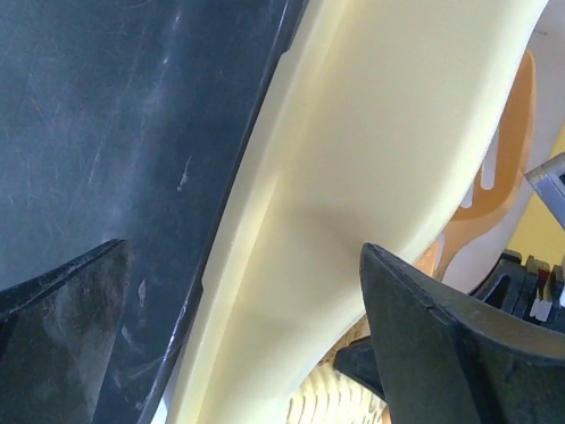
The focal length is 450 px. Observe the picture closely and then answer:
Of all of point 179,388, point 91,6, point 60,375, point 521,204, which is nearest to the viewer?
point 60,375

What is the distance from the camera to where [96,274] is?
4.34 inches

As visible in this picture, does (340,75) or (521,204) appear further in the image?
(521,204)

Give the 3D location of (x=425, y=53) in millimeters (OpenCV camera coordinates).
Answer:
(48, -53, 150)

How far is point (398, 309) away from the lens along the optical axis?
0.417 feet

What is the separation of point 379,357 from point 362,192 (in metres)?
0.057

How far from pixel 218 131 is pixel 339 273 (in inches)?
3.16

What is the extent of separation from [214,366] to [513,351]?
0.477 feet

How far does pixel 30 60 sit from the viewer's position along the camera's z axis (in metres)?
0.174

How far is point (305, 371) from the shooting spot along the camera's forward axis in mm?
189

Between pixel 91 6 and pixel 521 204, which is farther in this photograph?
pixel 521 204

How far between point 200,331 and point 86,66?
0.417 ft

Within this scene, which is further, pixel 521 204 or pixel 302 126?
pixel 521 204

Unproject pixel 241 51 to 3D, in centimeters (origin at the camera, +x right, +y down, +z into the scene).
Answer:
(-1.8, -6.8, 18.7)

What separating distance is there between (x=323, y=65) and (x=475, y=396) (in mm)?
124

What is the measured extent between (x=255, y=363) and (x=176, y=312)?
43mm

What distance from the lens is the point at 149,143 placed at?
0.219m

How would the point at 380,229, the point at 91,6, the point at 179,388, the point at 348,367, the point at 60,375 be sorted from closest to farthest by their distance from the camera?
the point at 60,375 → the point at 380,229 → the point at 91,6 → the point at 179,388 → the point at 348,367

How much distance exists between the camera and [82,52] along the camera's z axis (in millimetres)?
185

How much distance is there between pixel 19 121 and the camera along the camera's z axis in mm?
180

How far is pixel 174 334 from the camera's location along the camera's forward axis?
0.204m

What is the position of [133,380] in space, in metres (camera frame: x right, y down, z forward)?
(-0.073, 0.082, 0.216)

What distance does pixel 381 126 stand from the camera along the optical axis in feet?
0.521
